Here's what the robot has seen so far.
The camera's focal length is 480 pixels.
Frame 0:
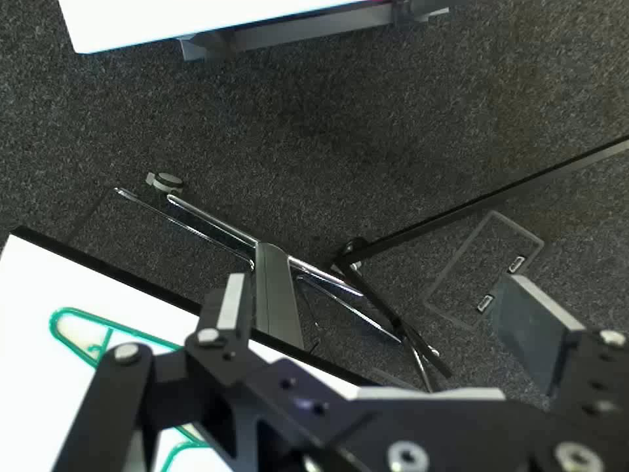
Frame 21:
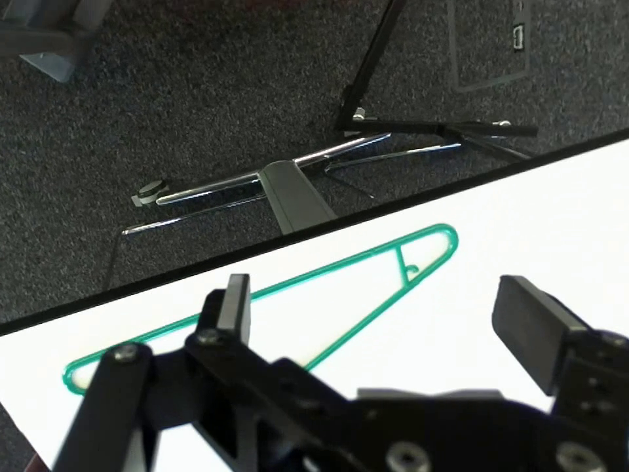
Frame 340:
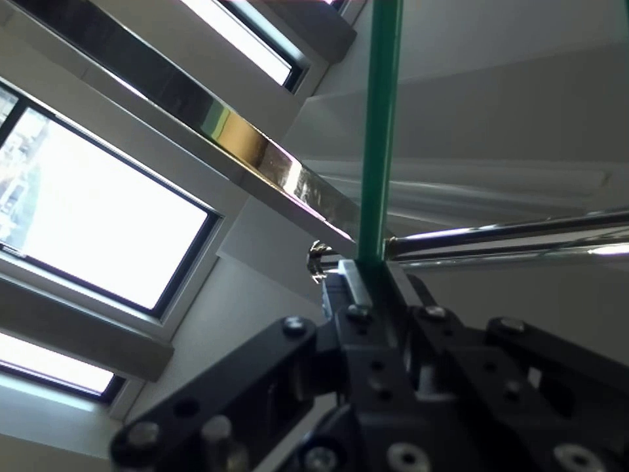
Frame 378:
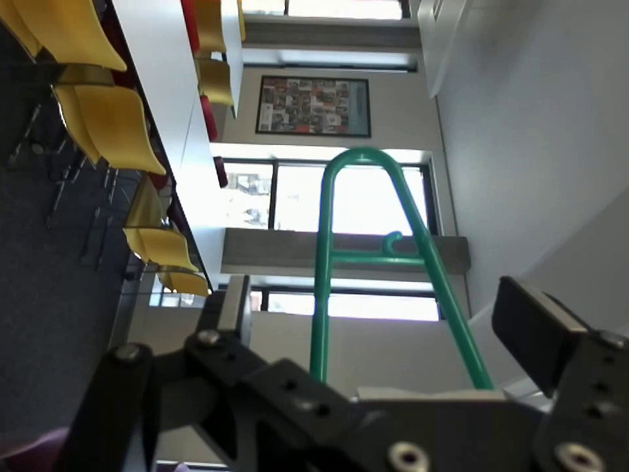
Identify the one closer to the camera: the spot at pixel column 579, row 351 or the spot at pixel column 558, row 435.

The spot at pixel column 558, row 435

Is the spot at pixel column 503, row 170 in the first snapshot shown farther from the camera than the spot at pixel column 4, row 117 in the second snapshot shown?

Yes

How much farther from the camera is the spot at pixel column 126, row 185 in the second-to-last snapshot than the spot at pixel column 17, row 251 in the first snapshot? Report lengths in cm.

384.1 centimeters

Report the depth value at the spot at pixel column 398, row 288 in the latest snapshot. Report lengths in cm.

450.8 centimeters

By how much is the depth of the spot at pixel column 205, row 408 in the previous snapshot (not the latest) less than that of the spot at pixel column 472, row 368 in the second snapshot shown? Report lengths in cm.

44.2 centimeters

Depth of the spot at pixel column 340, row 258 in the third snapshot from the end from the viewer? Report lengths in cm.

45.6 centimeters

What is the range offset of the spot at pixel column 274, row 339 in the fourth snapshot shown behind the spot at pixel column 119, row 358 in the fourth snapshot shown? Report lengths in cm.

407.1 centimeters

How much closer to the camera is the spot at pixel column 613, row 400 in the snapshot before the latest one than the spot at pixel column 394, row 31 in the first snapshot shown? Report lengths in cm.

102.2 centimeters

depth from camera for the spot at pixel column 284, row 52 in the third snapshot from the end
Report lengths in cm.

107.5 centimeters

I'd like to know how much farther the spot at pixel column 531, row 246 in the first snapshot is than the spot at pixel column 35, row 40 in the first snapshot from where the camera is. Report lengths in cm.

32.0 centimeters

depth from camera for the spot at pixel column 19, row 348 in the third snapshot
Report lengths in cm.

453.9 centimeters

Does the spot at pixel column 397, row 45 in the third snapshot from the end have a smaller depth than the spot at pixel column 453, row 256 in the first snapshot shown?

Yes

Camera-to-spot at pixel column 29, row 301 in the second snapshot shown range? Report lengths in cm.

121.2 centimeters

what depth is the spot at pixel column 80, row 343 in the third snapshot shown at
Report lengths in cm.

429.6 centimeters

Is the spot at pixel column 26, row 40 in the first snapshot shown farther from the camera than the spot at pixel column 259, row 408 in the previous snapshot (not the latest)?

Yes

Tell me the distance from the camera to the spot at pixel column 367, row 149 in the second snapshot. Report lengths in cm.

124.6 centimeters

